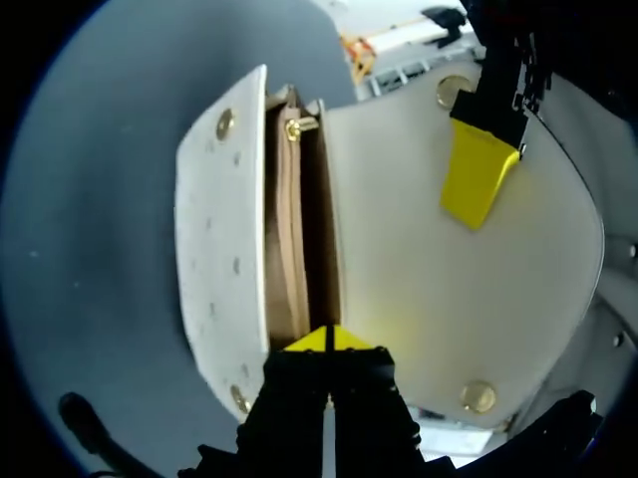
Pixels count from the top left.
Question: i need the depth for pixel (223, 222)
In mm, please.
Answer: 87 mm

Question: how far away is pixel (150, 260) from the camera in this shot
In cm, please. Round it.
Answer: 12 cm

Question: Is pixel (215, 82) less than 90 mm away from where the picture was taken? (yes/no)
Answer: no

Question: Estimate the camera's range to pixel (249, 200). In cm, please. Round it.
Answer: 8 cm

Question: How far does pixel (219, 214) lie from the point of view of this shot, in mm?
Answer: 88 mm

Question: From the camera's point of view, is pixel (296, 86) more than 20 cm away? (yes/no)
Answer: yes

